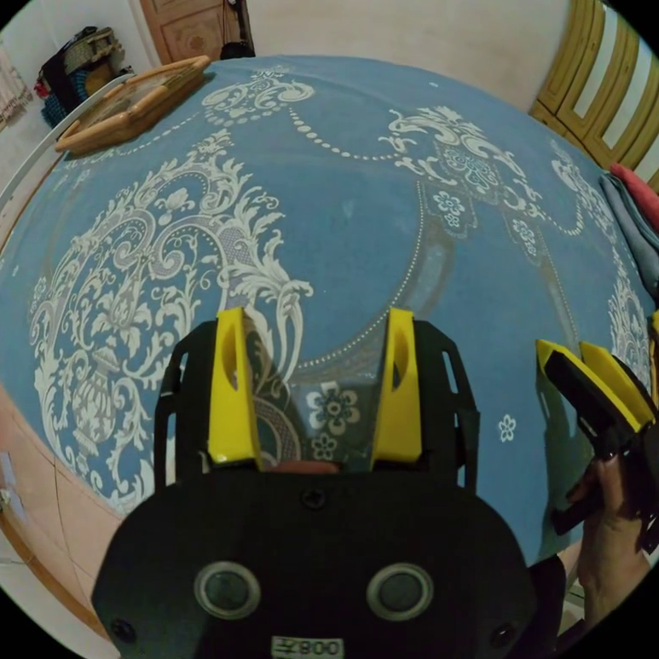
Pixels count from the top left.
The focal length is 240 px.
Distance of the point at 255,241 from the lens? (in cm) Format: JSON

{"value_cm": 29.9}

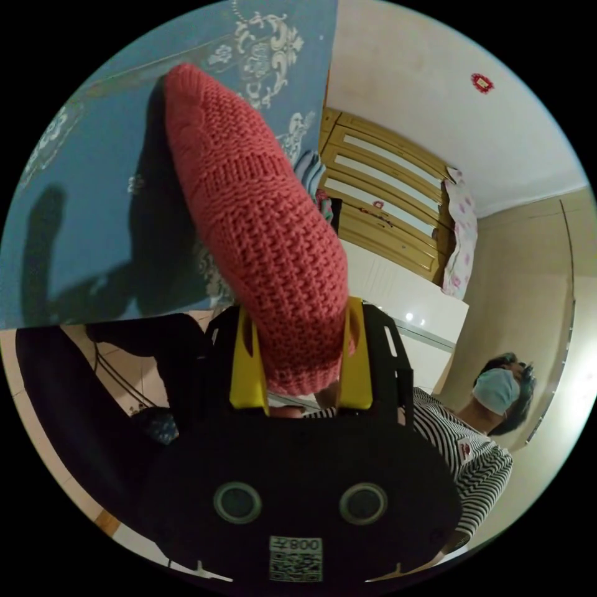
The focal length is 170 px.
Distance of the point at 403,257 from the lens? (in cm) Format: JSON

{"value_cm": 228.3}

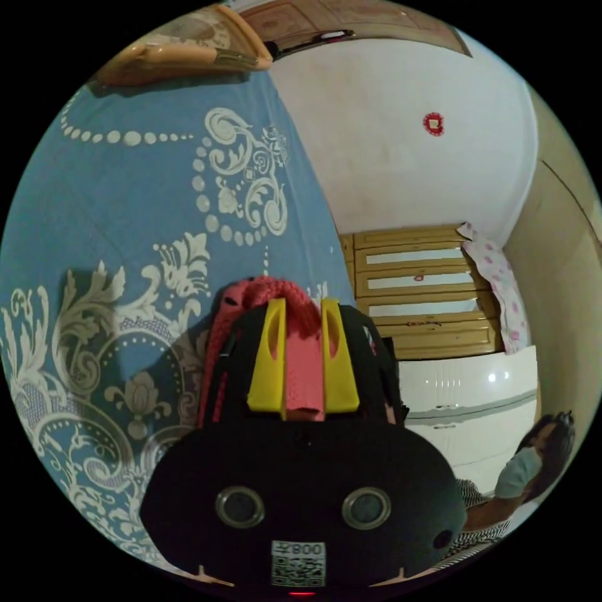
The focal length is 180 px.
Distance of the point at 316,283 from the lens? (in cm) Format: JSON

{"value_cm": 65.6}

